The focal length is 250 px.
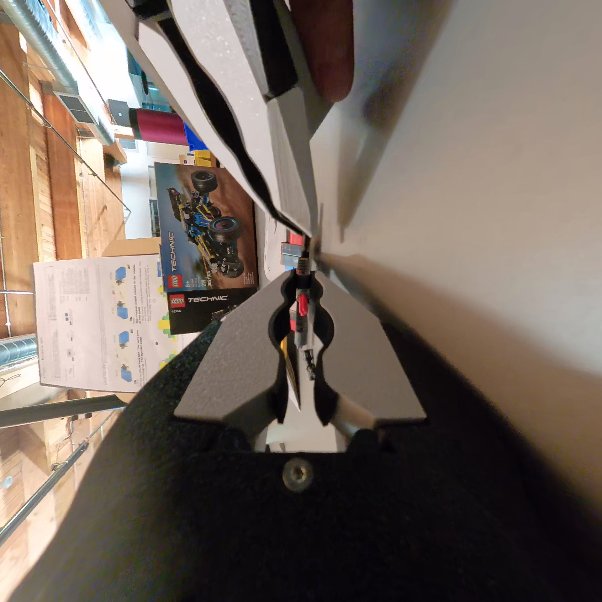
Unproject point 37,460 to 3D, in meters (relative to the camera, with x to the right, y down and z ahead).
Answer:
(-3.763, 2.281, 3.607)

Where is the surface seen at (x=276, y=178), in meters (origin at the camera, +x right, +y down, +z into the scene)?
(-0.010, -0.051, 0.105)

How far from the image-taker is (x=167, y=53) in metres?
0.10

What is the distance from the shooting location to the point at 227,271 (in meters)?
0.41

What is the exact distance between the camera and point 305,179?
10.8cm

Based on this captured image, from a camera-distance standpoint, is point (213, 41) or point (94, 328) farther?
point (94, 328)

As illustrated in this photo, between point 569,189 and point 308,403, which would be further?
point 308,403

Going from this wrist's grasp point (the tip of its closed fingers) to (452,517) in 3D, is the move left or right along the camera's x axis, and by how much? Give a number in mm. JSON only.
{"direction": "right", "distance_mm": 27}

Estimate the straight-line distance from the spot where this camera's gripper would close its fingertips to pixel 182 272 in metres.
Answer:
0.30

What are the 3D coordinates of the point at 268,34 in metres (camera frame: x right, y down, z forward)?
(-0.009, -0.074, 0.071)

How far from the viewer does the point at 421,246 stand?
0.287ft

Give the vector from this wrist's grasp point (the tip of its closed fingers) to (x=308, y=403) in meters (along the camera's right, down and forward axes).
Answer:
(0.006, 0.104, 0.067)

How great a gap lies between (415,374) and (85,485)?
0.08m

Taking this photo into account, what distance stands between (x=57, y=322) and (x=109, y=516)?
732 millimetres

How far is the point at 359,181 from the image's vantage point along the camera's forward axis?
0.12m

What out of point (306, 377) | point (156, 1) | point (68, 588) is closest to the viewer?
point (68, 588)

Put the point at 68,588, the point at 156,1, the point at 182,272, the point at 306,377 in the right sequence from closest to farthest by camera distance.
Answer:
the point at 68,588, the point at 156,1, the point at 306,377, the point at 182,272

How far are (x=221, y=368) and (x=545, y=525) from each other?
89 mm

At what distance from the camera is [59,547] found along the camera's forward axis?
4.4cm

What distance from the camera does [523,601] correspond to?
0.04m

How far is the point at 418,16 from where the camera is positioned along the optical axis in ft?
0.27

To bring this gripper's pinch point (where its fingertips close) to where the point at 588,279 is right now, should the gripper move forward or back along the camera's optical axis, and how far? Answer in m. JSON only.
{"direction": "back", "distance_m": 0.104}

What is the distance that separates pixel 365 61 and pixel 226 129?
6.8cm

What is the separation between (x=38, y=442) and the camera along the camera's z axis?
11.868 feet

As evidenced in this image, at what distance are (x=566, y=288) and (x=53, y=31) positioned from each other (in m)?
5.98

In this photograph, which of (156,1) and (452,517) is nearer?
(452,517)

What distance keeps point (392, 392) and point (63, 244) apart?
6.44 metres
